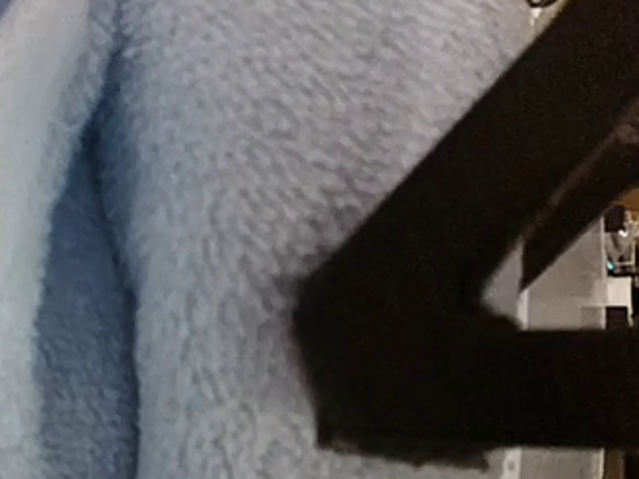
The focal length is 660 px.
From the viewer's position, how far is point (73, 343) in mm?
63

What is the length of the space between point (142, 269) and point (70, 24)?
25 millimetres

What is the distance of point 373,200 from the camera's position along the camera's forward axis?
0.204ft

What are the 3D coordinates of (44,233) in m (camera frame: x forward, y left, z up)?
(0.061, 0.027, 0.001)

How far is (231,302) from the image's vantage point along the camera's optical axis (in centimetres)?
6.0

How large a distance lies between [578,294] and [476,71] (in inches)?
17.53

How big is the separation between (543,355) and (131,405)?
0.135ft

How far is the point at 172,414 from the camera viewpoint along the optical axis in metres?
0.060

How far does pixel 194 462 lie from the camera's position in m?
0.059

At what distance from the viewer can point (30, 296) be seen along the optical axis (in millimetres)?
59

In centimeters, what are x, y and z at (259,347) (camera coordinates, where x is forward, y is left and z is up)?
(6.0, 0.6, -1.0)

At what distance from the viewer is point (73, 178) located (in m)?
0.064

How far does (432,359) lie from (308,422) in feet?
0.043

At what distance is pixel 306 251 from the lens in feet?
0.201

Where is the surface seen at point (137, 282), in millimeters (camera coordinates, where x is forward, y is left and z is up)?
(63, 18, -4)

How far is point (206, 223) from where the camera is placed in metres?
0.061
